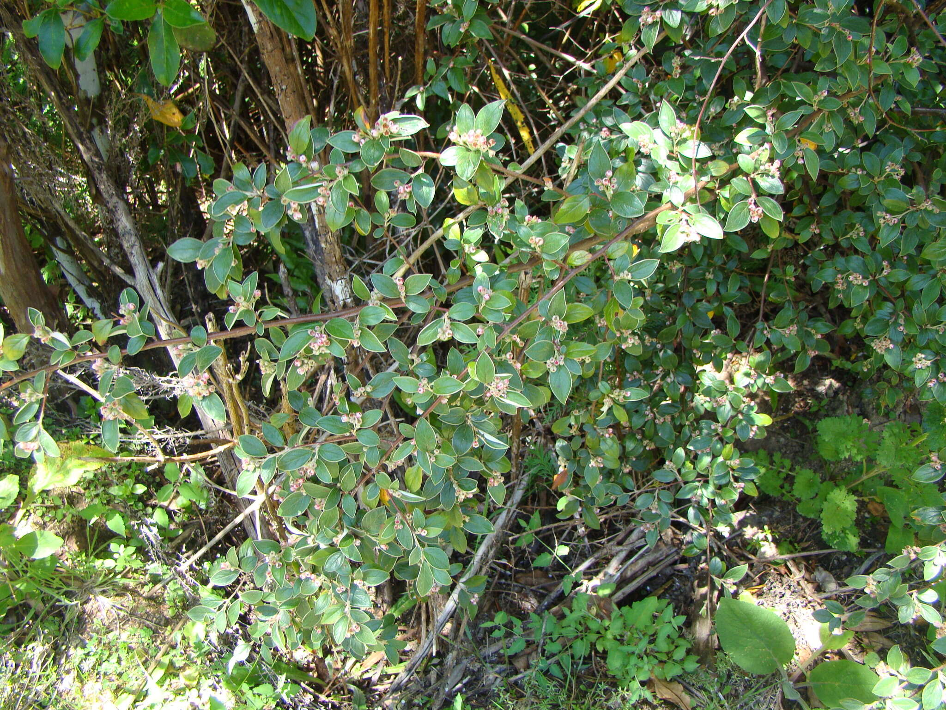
If I'm looking through this camera, how far away is the bare twig @ (469, 573)?
28.0 in.
Depth estimate for the tree trunk @ (124, 237), please.
27.6 in.
Which is nearer to us in this shot, the yellow leaf @ (513, 108) or the spot at pixel (490, 208)?
The spot at pixel (490, 208).
which one closer to camera, the spot at pixel (937, 210) or the spot at pixel (648, 558)?
The spot at pixel (937, 210).
What's the z-distance of the green leaf @ (753, 636) from the camera?
24.6 in.
